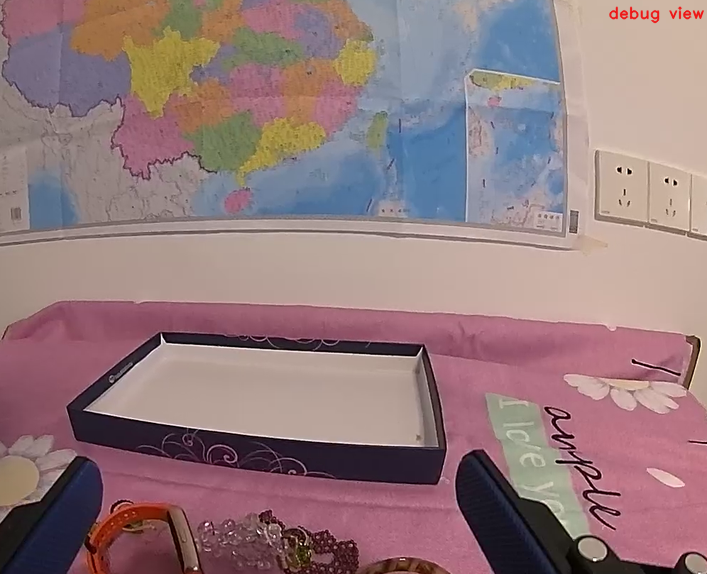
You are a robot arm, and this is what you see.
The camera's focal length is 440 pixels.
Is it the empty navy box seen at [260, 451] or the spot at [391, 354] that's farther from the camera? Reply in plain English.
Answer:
Between the empty navy box seen at [260, 451] and the spot at [391, 354], the greater distance from the camera belongs to the spot at [391, 354].
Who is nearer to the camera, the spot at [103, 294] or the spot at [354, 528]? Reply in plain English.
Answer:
In this photo, of the spot at [103, 294] and the spot at [354, 528], the one closer to the camera is the spot at [354, 528].
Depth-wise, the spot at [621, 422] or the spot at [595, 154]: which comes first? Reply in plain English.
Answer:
Looking at the spot at [621, 422] and the spot at [595, 154], what sits nearer the lens is the spot at [621, 422].
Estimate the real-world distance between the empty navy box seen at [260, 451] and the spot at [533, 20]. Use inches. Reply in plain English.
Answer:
A string stretched from the empty navy box seen at [260, 451] to the spot at [533, 20] would measure 23.0 inches.
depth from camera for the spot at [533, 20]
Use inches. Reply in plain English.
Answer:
The spot at [533, 20] lies at roughly 18.0 inches from the camera.
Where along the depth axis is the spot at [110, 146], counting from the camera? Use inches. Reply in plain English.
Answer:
From the viewpoint of this photo, the spot at [110, 146] is 20.5 inches away.
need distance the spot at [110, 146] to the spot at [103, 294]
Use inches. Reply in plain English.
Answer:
The real-world distance between the spot at [110, 146] and the spot at [103, 294] is approximately 8.7 inches.
